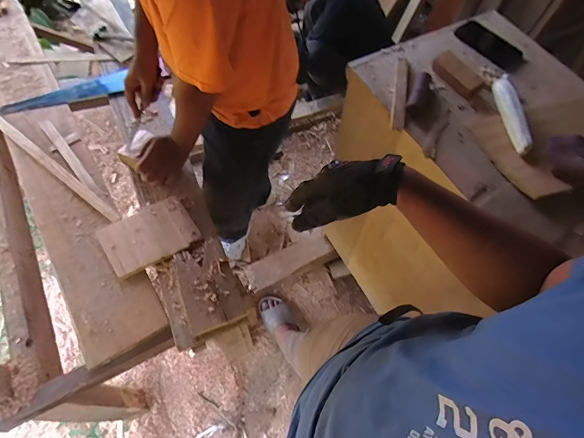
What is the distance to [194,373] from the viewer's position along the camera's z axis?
1422 millimetres

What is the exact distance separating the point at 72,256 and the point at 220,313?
14.49 inches

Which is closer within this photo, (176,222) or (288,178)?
(176,222)

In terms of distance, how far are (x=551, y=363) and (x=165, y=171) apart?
88.0 centimetres

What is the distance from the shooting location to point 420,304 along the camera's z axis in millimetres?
954

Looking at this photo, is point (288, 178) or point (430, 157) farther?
point (288, 178)

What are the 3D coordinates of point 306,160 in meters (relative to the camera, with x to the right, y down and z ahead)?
(0.078, -0.310, 1.858)

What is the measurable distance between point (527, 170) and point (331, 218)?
42.5cm

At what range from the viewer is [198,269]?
82.0 centimetres

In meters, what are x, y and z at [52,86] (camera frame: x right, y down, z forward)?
(-0.708, -0.394, 1.095)

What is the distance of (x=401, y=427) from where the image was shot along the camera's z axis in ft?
0.953

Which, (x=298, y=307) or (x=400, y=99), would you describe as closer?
(x=400, y=99)

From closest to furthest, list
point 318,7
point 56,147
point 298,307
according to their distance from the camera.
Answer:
point 56,147 → point 298,307 → point 318,7

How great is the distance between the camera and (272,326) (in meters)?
1.402

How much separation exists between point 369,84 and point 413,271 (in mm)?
504

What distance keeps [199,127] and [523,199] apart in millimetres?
758

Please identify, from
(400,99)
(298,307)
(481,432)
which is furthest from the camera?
(298,307)

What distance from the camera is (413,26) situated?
2391 mm

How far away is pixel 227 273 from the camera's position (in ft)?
2.703

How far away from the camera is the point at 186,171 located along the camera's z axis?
0.987 m

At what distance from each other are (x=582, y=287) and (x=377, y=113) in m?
0.568

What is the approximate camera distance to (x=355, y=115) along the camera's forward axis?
0.820 metres

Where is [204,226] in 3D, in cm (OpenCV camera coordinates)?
(-21.5, 1.9, 89.3)
